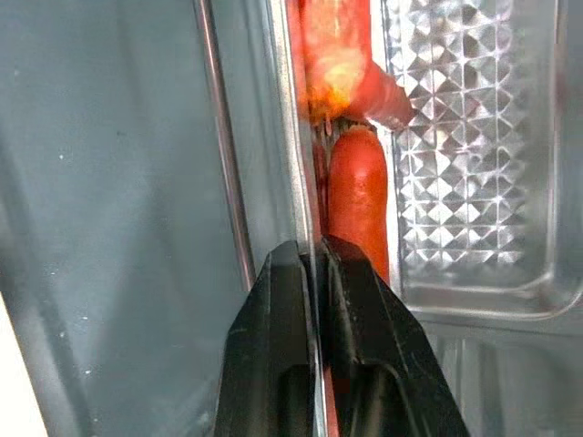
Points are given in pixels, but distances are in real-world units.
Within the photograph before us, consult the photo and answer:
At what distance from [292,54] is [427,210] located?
18.0cm

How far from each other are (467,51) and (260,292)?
213mm

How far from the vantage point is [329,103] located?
3.70 inches

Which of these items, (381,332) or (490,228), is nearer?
(381,332)

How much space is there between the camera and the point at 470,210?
8.97 inches

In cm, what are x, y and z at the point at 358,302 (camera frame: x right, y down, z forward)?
(1.3, 1.6, 6.6)

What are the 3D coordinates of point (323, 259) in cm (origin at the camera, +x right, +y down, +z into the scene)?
(0.9, 1.0, 8.4)

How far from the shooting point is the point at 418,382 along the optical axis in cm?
5.6

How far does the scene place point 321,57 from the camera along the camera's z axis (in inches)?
3.56

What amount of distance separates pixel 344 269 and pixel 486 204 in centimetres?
19.0

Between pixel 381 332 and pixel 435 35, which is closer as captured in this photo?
pixel 381 332

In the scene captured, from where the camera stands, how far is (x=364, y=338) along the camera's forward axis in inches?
2.41

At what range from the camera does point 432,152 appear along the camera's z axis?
22.7 centimetres

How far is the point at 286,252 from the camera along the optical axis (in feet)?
0.262

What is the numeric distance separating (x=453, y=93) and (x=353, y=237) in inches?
6.44

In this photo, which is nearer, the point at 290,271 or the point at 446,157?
the point at 290,271

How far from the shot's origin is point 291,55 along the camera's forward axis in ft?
0.276

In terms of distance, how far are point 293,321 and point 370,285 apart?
1.7 cm

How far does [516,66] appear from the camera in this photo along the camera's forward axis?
7.95 inches

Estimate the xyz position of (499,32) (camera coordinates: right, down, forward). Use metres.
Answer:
(0.122, -0.106, 0.203)

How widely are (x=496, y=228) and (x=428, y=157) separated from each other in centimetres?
6.1
